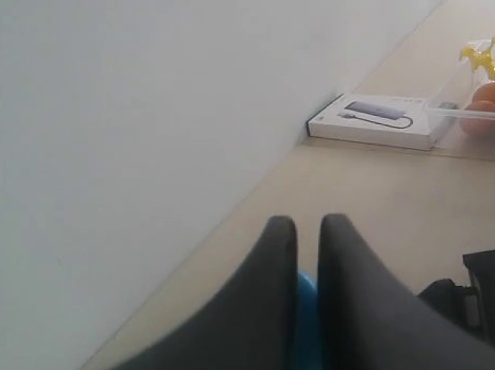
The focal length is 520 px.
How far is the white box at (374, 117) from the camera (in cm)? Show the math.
True size ≈ 17.1 cm
Endpoints: (320, 111), (447, 127)
Apparent size = √((447 − 320)² + (127 − 111)²) = 128 px
Distance from the camera = focal length × true size ÷ apparent size = 520 × 17.1 ÷ 128 = 69.5 cm
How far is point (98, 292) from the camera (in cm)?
43.9
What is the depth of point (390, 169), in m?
0.594
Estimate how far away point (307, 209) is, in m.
0.559
